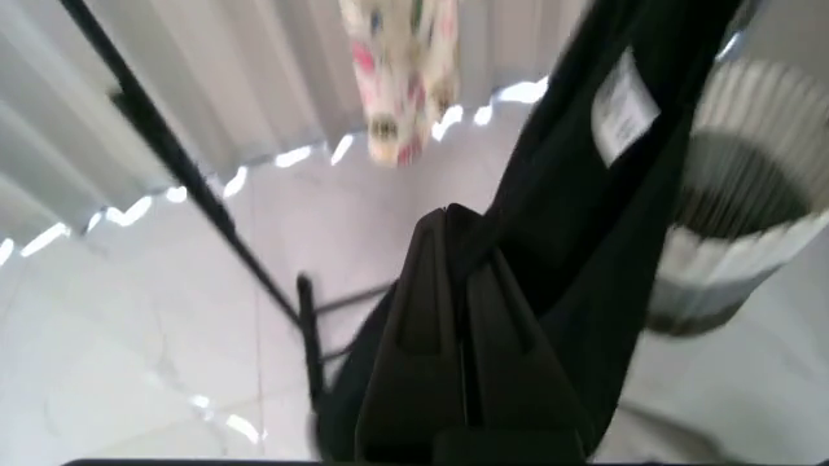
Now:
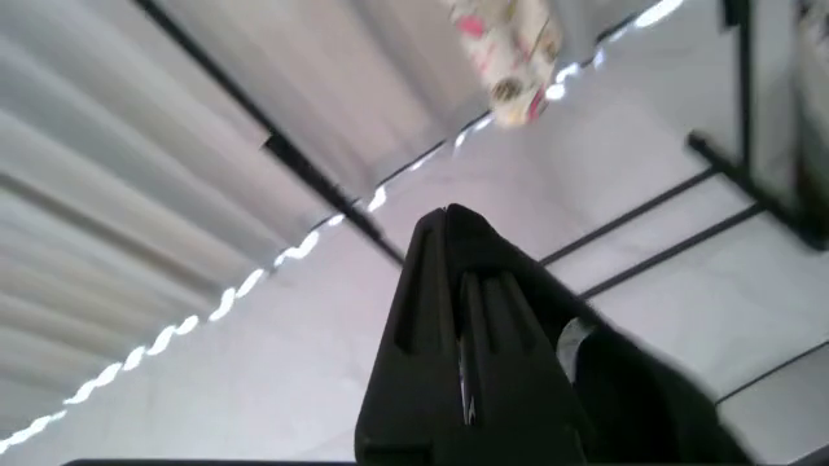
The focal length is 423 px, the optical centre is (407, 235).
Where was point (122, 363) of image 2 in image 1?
out of view
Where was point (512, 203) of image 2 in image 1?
[375, 224]
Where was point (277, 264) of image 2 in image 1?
[91, 225]
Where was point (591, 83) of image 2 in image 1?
[475, 132]
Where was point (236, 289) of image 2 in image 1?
[19, 243]
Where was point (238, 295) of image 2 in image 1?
[23, 252]
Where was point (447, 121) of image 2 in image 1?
[333, 123]
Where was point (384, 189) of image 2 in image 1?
[246, 172]
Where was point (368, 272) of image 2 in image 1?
[206, 259]
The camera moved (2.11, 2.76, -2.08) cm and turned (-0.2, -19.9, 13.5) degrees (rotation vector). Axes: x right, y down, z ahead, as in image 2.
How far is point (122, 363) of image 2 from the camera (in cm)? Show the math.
In image 1: out of view, so can't triangulate
Depth ≈ 186.3 cm
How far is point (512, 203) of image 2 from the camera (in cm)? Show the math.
In image 1: (375, 224)
Lens distortion: small
Corrected for the turn = (375, 224) rotated by (0.2, 19.9, -13.5) degrees = (521, 212)
Shift in x = 521 - 512 = 9 px, too small to triangulate
Depth ≈ 126.9 cm
